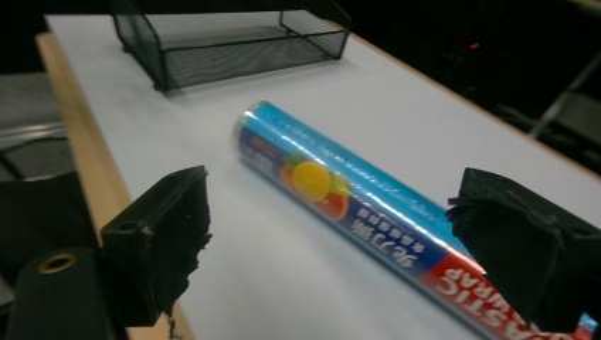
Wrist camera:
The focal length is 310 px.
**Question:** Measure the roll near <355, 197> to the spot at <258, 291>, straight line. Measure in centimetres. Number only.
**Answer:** 9.7

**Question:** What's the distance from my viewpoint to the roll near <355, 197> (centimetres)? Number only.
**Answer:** 23.2

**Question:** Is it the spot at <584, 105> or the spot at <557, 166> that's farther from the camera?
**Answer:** spot at <584, 105>

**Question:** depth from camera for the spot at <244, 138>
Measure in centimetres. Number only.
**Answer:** 27.7

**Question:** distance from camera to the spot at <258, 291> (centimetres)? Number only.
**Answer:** 21.9

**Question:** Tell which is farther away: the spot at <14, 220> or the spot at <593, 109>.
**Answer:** spot at <593, 109>

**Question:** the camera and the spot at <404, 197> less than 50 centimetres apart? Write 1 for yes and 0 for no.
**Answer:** 1

